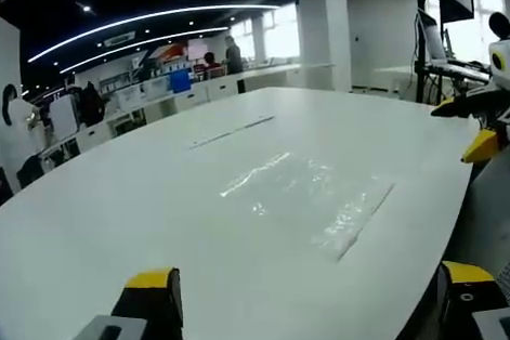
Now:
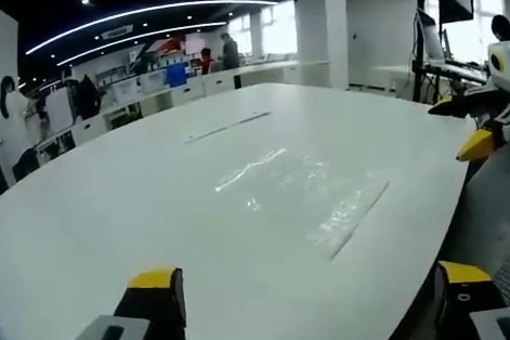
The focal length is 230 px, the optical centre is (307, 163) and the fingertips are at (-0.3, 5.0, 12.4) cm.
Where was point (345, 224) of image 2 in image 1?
[349, 227]
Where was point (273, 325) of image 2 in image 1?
[278, 329]
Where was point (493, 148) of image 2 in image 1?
[497, 149]
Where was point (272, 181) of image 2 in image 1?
[277, 185]
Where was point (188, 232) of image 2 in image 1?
[193, 237]
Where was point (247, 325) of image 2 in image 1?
[251, 329]
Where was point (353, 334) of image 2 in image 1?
[359, 337]
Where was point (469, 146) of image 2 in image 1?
[473, 148]
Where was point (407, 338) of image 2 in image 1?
[413, 338]
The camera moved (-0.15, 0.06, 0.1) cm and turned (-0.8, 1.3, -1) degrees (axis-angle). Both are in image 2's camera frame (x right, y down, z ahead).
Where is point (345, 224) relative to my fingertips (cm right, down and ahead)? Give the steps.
Same point in image 1: (349, 227)
Lens distortion: small
Corrected for the turn = (349, 227) rotated by (0.8, -1.3, 1) degrees = (342, 224)
Parallax in x = 342 - 345 = -3 px, too small to triangulate
Depth by eye ~ 26.5 cm
Right of the camera ~ 4.4 cm
Down from the camera ~ 7.3 cm
From the fingertips = (right, down, depth) - fingertips = (4.4, 7.3, 26.5) - (-0.3, 5.0, 12.4) = (4.7, 2.3, 14.1) cm
Between the fingers? no
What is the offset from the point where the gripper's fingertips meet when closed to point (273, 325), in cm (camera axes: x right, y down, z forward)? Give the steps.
Same point in image 1: (278, 329)
Lens distortion: too large to triangulate
Depth by eye ~ 15.6 cm
Right of the camera ~ -2.9 cm
Down from the camera ~ 13.5 cm
From the fingertips = (right, down, depth) - fingertips = (-2.9, 13.5, 15.6) - (-0.3, 5.0, 12.4) = (-2.6, 8.5, 3.2) cm
Between the fingers? no
